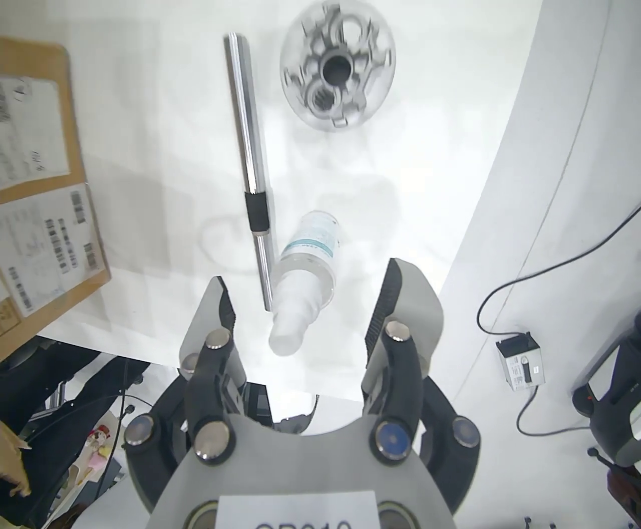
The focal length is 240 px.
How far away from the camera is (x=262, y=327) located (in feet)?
0.972

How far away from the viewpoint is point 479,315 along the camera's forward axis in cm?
87.6

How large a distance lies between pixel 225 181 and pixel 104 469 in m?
1.605

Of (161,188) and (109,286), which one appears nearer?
(161,188)

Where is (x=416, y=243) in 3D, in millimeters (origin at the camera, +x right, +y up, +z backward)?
(95, 15, -218)

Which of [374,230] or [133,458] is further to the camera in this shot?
[374,230]

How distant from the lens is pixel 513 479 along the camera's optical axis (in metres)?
1.309

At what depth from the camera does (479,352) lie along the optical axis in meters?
0.949

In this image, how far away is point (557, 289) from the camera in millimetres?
784

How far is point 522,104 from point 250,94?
804mm

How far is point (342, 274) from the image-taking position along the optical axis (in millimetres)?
245

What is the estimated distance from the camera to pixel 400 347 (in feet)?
0.263

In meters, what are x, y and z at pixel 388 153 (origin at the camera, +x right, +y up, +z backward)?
(0.059, 0.083, -0.187)

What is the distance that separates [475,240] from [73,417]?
55.84 inches

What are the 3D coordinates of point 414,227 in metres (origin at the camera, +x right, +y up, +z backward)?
(0.090, 0.029, -0.212)

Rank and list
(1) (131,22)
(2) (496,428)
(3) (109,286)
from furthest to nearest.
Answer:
(2) (496,428)
(3) (109,286)
(1) (131,22)

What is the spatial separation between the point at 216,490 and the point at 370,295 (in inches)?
8.60

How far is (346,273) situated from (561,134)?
0.841m

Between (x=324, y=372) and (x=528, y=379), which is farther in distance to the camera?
(x=528, y=379)

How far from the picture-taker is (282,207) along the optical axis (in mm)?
220

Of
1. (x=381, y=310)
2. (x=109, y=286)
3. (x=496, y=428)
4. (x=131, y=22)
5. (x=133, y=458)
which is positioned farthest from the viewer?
(x=496, y=428)

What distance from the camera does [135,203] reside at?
24.0 centimetres

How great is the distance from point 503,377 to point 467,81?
4.124ft
